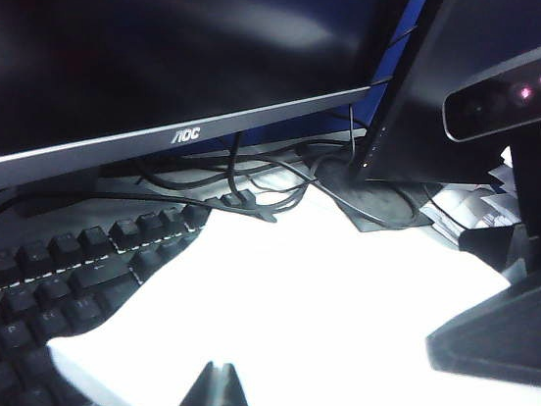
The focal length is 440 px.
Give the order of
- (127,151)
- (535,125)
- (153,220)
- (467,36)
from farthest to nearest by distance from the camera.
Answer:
(467,36), (153,220), (127,151), (535,125)

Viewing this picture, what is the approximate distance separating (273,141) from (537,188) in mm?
447

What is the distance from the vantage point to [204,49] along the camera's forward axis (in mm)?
250

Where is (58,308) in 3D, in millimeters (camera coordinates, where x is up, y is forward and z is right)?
(-60, 255, -121)

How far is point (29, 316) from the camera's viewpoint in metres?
0.246

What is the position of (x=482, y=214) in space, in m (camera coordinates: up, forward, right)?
(-0.014, 0.587, 0.276)

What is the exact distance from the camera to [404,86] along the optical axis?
1.566 ft

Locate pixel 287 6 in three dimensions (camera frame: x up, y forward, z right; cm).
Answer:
(13.0, 29.3, 1.1)

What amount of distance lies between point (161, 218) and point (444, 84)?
1.164ft

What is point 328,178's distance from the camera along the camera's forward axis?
0.570m

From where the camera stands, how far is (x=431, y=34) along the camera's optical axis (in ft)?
1.473

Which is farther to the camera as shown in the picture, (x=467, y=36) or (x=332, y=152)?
(x=332, y=152)

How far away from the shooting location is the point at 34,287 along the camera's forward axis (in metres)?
0.261

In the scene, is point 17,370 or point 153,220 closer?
point 17,370

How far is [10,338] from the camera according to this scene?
9.10 inches

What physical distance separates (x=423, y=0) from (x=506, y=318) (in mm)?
428

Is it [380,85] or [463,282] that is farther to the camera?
[380,85]

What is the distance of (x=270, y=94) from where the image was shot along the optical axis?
331mm

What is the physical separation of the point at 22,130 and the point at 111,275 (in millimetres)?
121

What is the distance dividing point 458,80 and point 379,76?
0.087 meters

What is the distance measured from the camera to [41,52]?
0.176 m

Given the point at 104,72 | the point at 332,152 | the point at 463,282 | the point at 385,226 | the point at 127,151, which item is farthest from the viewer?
the point at 332,152

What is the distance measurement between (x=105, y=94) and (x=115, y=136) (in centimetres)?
2.5
